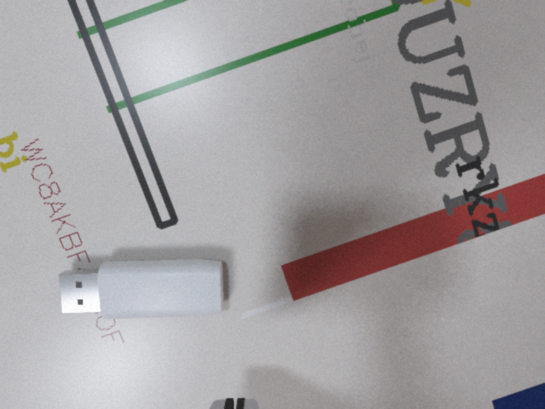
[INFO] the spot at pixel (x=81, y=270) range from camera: 4.8 inches
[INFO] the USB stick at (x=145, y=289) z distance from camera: 4.6 inches
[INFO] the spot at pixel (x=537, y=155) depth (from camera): 4.9 inches
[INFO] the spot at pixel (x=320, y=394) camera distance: 5.2 inches
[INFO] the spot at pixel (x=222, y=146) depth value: 4.8 inches
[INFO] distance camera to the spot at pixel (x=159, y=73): 4.6 inches
